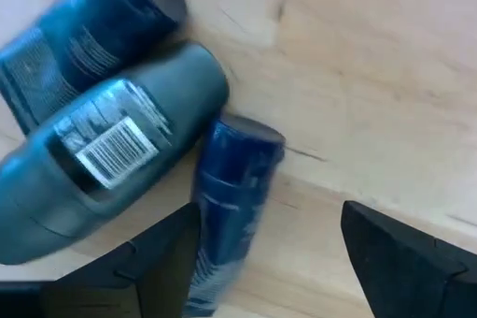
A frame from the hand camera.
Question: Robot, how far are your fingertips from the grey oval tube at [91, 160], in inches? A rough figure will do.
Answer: approximately 3 inches

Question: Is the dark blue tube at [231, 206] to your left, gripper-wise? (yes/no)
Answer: yes

